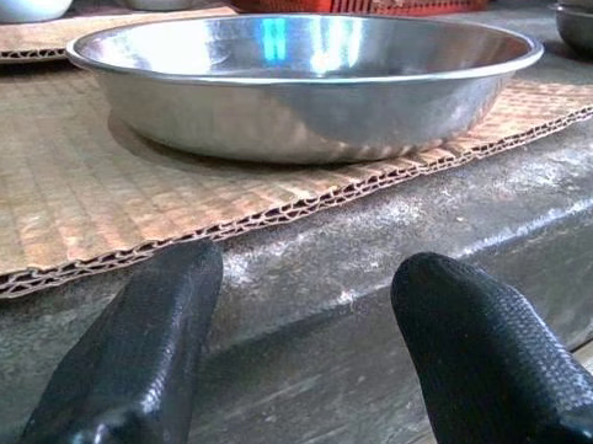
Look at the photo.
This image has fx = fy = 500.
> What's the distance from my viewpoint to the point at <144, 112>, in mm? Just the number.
151
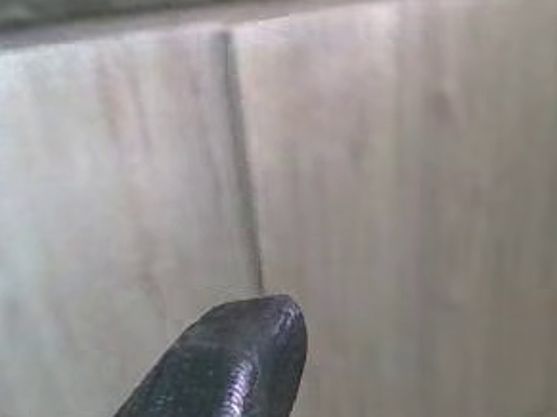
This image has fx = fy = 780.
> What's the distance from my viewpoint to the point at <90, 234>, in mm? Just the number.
647
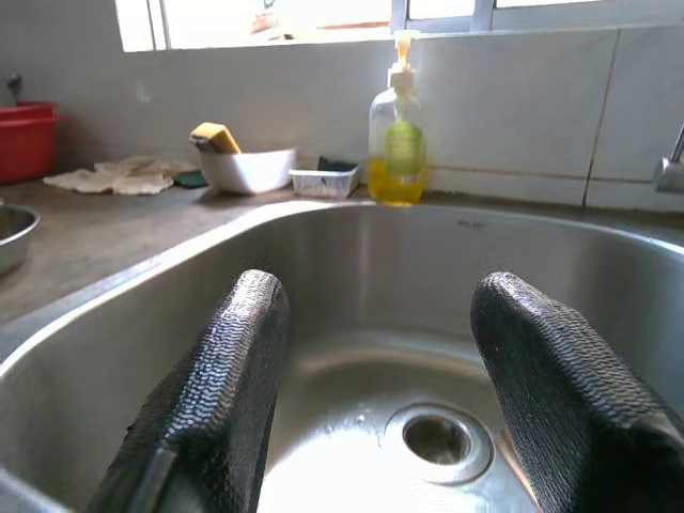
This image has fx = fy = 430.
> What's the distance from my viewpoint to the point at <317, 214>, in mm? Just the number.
496
